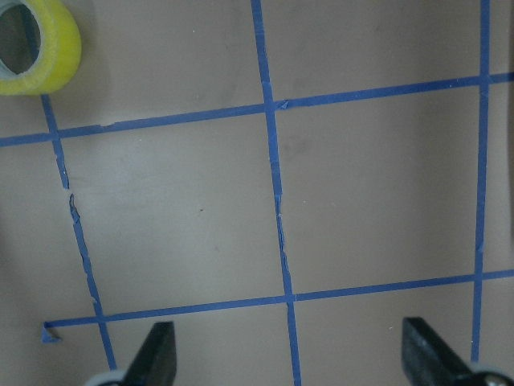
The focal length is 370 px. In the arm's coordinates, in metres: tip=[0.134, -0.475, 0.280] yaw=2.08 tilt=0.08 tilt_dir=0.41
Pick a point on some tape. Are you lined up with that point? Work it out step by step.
Tape: pixel (56, 64)
Where the gripper would land: (270, 195)
Gap right in the image ≈ -0.207 m
Gap up in the image ≈ 0.146 m
Image right, in the arm's axes = (cos(yaw), sin(yaw)) = (cos(2.08), sin(2.08)) = (-0.487, 0.873)
Image up, in the arm's axes = (-sin(yaw), cos(yaw)) = (-0.873, -0.487)
Move = gap right × image right + gap up × image up = -0.207 × (-0.487, 0.873) + 0.146 × (-0.873, -0.487) = (-0.027, -0.252) m
New position = tip + move = (0.134, -0.475) + (-0.027, -0.252) = (0.107, -0.727) m
Length of the move = √((-0.027)² + (-0.252)²) = 0.253 m
Lined up (within 0.02 m)? 0.253 ≥ 0.02, so no
